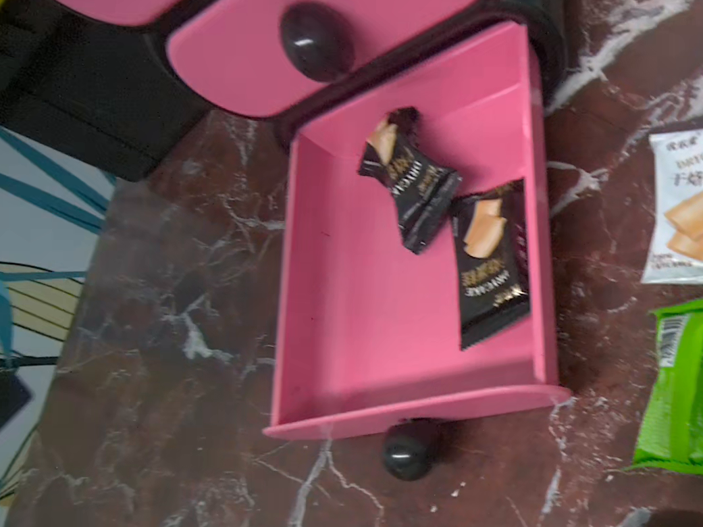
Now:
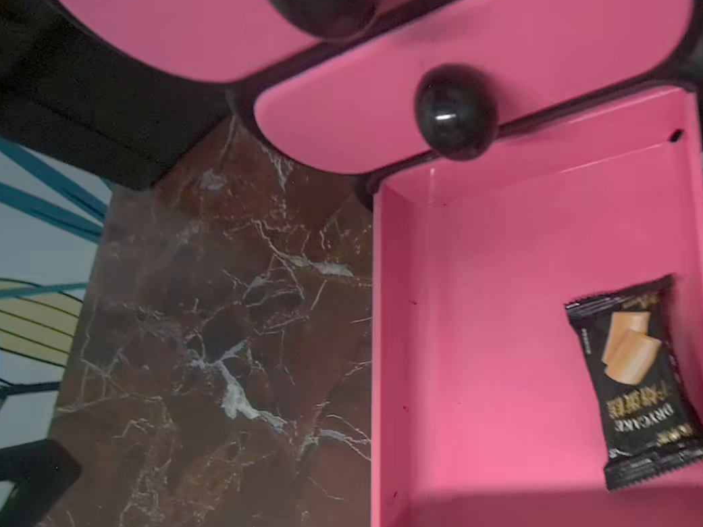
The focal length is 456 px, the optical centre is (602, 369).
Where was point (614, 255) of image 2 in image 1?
[483, 176]
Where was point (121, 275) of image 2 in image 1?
[115, 254]
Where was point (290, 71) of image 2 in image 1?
[187, 14]
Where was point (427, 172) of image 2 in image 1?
[338, 125]
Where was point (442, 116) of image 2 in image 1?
[301, 42]
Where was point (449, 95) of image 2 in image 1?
[303, 23]
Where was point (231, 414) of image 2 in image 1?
[191, 356]
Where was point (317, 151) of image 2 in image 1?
[228, 93]
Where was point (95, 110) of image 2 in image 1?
[92, 107]
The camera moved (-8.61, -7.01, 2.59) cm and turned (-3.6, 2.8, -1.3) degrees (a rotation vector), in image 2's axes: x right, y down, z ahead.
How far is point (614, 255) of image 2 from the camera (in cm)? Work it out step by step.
In image 1: (483, 176)
Lens distortion: small, but non-square pixels can throw off triangulation
Estimated depth ~ 23.0 cm
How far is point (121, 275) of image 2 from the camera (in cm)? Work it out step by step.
In image 1: (115, 254)
Lens distortion: small, but non-square pixels can throw off triangulation
Estimated depth ~ 39.4 cm
